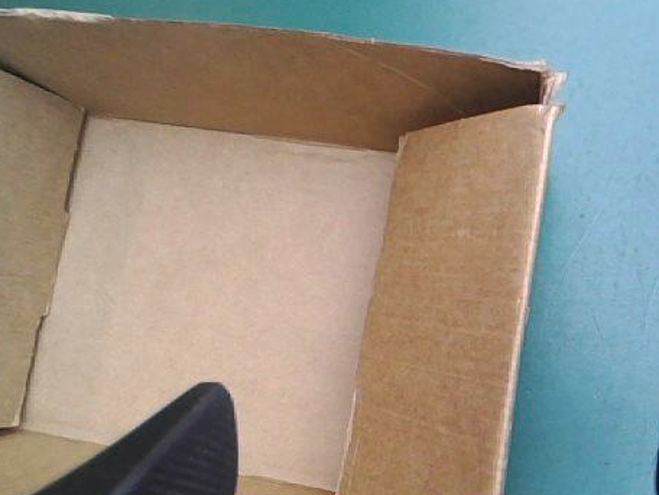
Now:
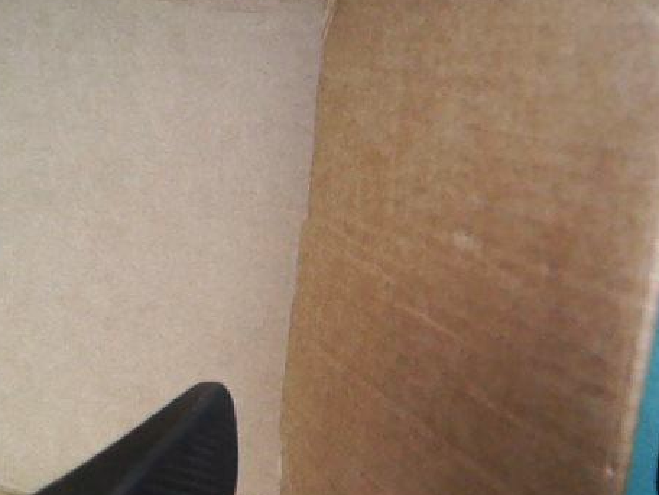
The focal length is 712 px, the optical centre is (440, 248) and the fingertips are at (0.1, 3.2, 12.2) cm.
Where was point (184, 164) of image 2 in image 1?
[299, 243]
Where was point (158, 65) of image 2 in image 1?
[292, 189]
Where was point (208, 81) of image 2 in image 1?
[319, 198]
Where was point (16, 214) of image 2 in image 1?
[192, 273]
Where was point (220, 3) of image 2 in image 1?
[331, 157]
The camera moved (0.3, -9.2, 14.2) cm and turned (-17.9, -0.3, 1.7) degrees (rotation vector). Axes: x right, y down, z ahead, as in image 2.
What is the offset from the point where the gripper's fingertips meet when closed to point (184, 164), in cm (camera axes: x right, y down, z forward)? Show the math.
Same point in image 1: (299, 243)
Lens distortion: small
Without the rotation = (299, 243) rotated by (17.9, 0.3, -1.7) degrees = (292, 17)
Parallax in y = 17 - 164 = -147 px
Pixels from centre = 17 - 248 = -231 px
Depth = (focal length * move down - pixels from centre * move ahead) / parallax = (712 * (-9.2) - (-231) * 14.2) / (-147) = (-6550.4 - (-3280.2)) / (-147) = -3270.2 / (-147) = 22.2 cm
Right of the camera = (x - centre x) * depth / focal length = (184 - 440) * 22.2 / 712 = -8.0 cm
Down from the camera = (y - centre y) * depth / focal length = (164 - 248) * 22.2 / 712 = -2.6 cm
From the fingertips = (right, down, depth) - fingertips = (-8.0, -2.6, 22.2) - (0.1, 3.2, 12.2) = (-8.1, -5.8, 10.0) cm
Is that point where the fingertips would close? no
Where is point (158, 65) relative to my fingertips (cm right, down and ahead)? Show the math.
Same point in image 1: (292, 189)
Lens distortion: small
Without the rotation = (292, 189) rotated by (17.9, 0.3, -1.7) degrees = (279, -44)
Parallax in x = 279 - 158 = 121 px
Pixels from centre = 279 - 440 = -161 px
Depth = (focal length * move right - pixels from centre * move ahead) / parallax = (712 * 0.3 - (-161) * 14.2) / 121 = (213.6 - (-2286.2)) / 121 = 2499.8 / 121 = 20.7 cm
Right of the camera = (x - centre x) * depth / focal length = (158 - 440) * 20.7 / 712 = -8.2 cm
Down from the camera = (y - centre y) * depth / focal length = (65 - 248) * 20.7 / 712 = -5.3 cm
From the fingertips = (right, down, depth) - fingertips = (-8.2, -5.3, 20.7) - (0.1, 3.2, 12.2) = (-8.3, -8.5, 8.5) cm
Is that point where the fingertips would close? no
